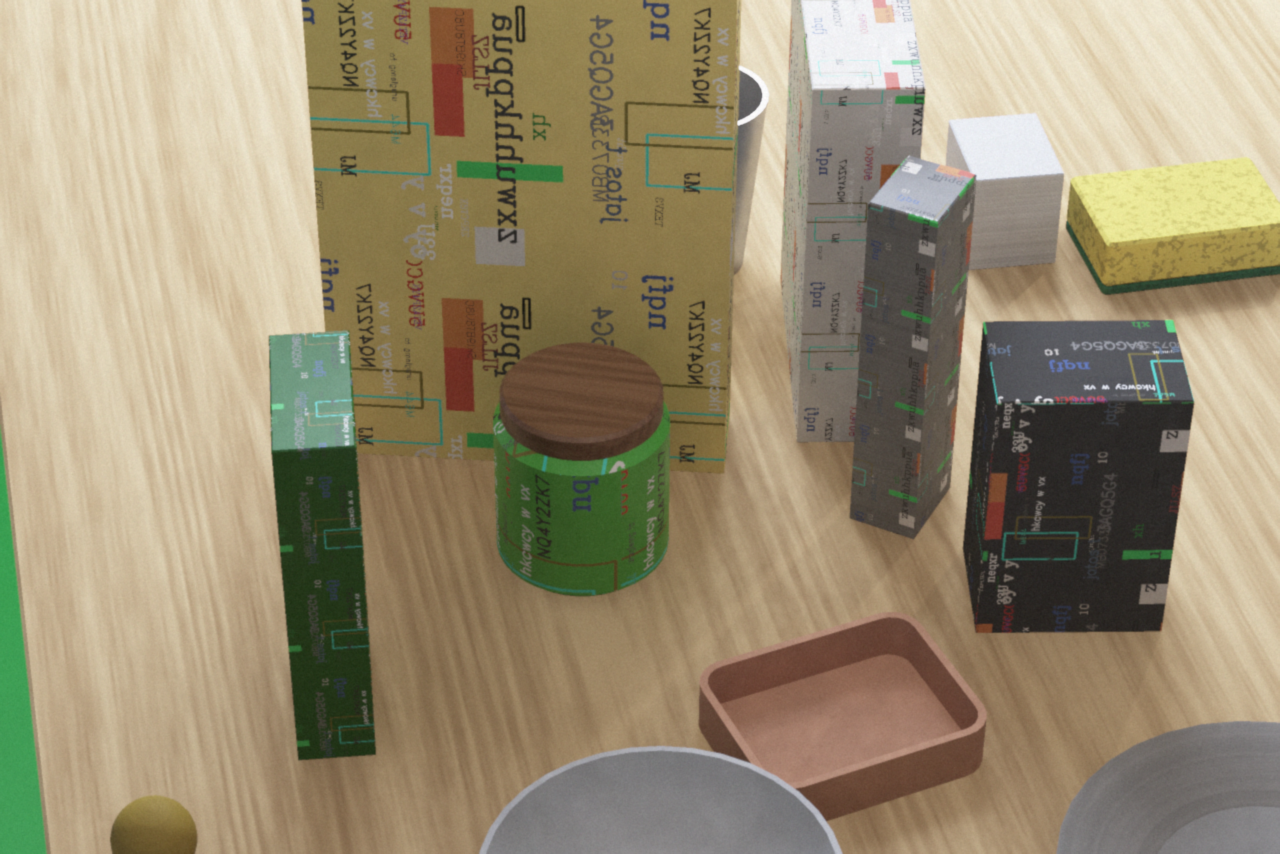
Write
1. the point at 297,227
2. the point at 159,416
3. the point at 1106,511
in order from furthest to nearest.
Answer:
1. the point at 297,227
2. the point at 159,416
3. the point at 1106,511

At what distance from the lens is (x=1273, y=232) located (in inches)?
71.03

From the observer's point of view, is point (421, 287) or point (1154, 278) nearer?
point (421, 287)

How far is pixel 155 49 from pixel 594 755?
75.7 centimetres

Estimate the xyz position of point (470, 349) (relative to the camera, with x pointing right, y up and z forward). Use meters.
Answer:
(-0.089, 0.041, 1.639)

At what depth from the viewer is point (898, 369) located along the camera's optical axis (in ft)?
5.162

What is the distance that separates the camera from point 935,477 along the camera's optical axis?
163.6 centimetres

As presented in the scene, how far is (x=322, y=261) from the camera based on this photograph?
5.287 ft

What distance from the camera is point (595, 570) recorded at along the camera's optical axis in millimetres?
1580

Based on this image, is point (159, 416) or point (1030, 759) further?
point (159, 416)

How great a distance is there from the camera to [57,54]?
79.30 inches

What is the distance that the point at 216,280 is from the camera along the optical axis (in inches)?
71.51

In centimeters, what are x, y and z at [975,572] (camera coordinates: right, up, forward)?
(17.0, -7.4, 157.4)

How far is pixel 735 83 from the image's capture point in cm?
153.3

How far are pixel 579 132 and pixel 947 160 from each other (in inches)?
14.57

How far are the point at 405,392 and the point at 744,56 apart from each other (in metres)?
0.462

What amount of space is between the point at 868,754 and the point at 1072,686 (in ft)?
0.383
